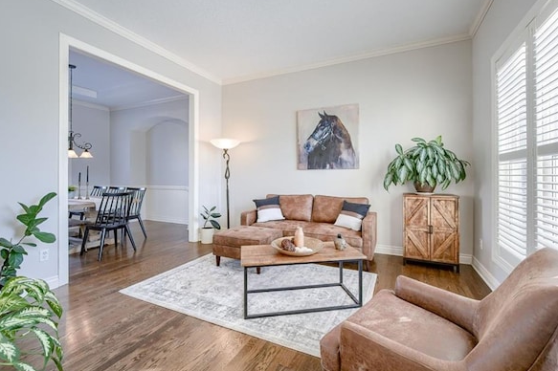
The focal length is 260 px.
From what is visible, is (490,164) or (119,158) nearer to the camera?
(490,164)

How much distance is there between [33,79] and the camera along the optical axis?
2.67 meters

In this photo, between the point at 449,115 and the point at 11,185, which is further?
the point at 449,115

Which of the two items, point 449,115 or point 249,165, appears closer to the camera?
point 449,115

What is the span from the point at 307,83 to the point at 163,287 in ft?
12.1

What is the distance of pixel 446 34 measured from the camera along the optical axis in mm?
3363

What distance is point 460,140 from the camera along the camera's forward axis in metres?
3.42

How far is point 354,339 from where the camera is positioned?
1.04 meters

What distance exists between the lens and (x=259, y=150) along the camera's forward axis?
4.86 metres

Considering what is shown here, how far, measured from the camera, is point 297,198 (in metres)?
4.24

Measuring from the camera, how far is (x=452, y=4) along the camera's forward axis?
277cm

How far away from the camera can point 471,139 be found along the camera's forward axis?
11.0 ft

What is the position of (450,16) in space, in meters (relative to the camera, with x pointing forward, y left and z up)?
(2.99, -2.04, 2.01)

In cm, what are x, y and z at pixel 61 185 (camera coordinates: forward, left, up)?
(290, 235, 0)

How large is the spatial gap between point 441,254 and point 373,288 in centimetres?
112

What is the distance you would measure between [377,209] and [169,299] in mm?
2985

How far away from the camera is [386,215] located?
12.7 ft

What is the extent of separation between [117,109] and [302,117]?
5560 millimetres

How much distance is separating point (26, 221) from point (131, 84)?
3.85 metres

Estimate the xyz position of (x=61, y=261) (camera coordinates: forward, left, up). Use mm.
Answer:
(2895, 2340, -819)

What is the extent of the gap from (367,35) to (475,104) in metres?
1.67

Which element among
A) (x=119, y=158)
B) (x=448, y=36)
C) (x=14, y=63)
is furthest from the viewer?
(x=119, y=158)

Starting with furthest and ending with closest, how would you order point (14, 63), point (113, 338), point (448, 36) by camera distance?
point (448, 36), point (14, 63), point (113, 338)
